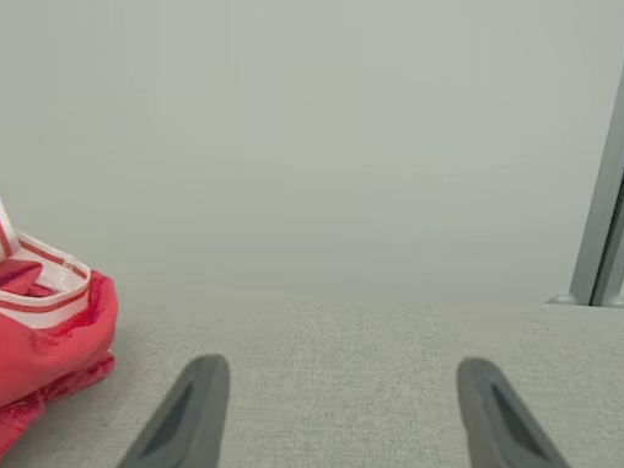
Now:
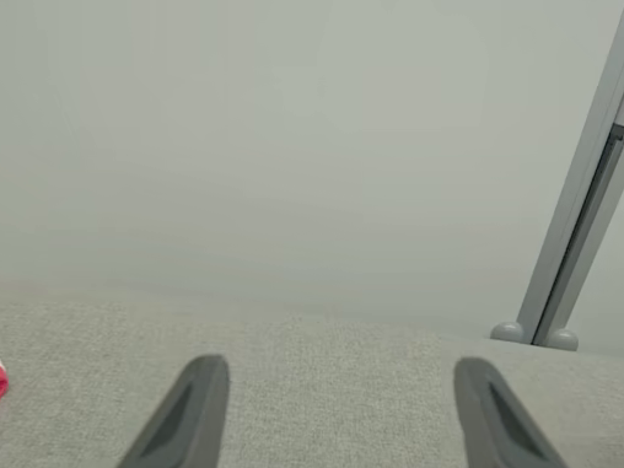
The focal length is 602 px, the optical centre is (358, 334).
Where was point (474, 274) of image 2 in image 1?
[523, 249]
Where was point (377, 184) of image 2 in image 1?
[422, 172]
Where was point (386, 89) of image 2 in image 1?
[422, 81]
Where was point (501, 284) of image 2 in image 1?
[551, 256]
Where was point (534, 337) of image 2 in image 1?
[590, 303]
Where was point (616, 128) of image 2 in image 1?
out of view
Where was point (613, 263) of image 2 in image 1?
out of view
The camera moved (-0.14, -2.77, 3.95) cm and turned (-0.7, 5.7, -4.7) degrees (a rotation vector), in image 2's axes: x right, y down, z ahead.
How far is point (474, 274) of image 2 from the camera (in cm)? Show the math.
Same point in image 1: (523, 249)
Lens distortion: small
Corrected for the turn = (523, 249) rotated by (0.7, -5.7, 4.7) degrees = (467, 255)
Shift in y = 255 - 274 = -19 px
Pixels from centre = 255 - 334 = -79 px
Depth = (focal length * move down - pixels from centre * move ahead) / shift = (602 * (-2.77) - (-79) * 3.95) / (-19) = (-1667.54 - (-312.05)) / (-19) = -1355.49 / (-19) = 71.3 cm
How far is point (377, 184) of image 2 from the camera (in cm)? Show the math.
Same point in image 1: (422, 172)
Lens distortion: small
Corrected for the turn = (422, 172) rotated by (0.7, -5.7, 4.7) degrees = (375, 169)
Shift in y = 169 - 184 = -15 px
Pixels from centre = 169 - 334 = -165 px
Depth = (focal length * move down - pixels from centre * move ahead) / shift = (602 * (-2.77) - (-165) * 3.95) / (-15) = (-1667.54 - (-651.75)) / (-15) = -1015.79 / (-15) = 67.7 cm
